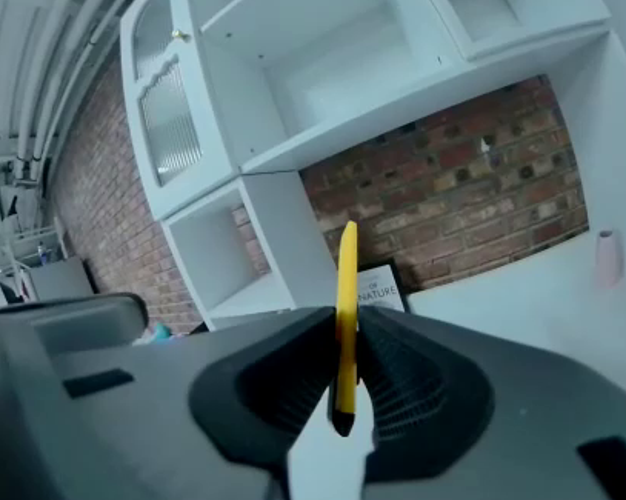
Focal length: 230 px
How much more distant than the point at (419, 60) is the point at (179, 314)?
88.9 centimeters
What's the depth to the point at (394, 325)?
8.9 centimeters
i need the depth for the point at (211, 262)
62.2 centimeters
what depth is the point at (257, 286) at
63.0 centimeters
